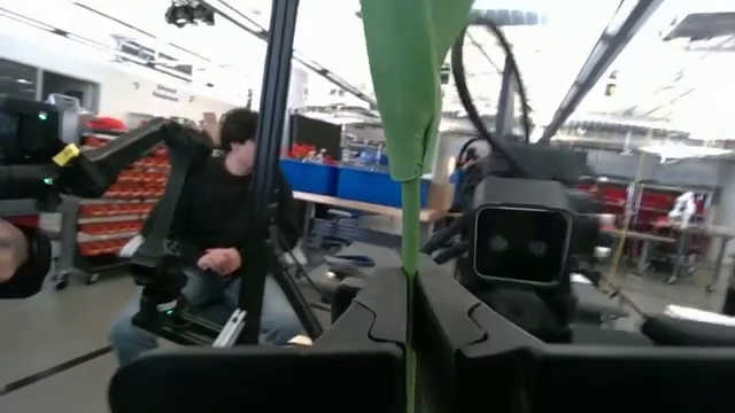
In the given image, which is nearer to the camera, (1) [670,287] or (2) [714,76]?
(2) [714,76]

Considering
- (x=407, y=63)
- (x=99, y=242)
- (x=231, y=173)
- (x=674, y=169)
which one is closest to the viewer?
(x=407, y=63)

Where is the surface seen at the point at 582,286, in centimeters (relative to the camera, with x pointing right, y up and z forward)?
(57.4, -21.4, 100.6)

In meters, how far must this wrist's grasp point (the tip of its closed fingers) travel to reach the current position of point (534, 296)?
0.12

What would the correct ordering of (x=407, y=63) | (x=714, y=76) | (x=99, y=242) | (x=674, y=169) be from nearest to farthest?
(x=407, y=63) → (x=99, y=242) → (x=714, y=76) → (x=674, y=169)

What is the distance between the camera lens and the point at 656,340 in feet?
0.56

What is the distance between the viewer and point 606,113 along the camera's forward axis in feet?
14.64

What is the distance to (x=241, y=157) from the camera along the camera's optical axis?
1.56 meters

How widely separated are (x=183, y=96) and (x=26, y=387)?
3832mm

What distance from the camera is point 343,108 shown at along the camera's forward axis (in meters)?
4.71

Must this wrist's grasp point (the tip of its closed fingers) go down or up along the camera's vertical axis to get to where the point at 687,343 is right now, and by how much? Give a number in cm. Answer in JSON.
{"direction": "down", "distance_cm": 4.3}

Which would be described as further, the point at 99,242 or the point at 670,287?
the point at 670,287

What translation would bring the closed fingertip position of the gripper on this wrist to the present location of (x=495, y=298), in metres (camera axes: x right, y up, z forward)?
(0.055, -0.030, 0.088)

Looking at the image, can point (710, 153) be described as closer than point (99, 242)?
No

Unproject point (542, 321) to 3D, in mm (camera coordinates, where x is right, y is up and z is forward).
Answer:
(87, -58, 189)

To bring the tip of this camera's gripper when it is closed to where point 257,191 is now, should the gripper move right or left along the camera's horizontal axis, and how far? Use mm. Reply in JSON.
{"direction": "left", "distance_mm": 199}

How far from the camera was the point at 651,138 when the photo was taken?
442.1 centimetres

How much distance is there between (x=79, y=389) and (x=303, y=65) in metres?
3.74

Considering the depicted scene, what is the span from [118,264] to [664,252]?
6.11 metres

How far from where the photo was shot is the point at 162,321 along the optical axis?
731 millimetres

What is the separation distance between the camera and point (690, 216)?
453.4 cm

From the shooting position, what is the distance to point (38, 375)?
1.81 m

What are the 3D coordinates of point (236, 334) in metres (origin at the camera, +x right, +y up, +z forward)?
(-0.230, -0.212, 0.619)

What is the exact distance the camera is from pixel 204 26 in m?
4.62

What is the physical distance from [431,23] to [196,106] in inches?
211.70

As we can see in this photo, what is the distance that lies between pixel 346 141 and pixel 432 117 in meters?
4.77

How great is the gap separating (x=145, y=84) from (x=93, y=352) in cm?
360.7
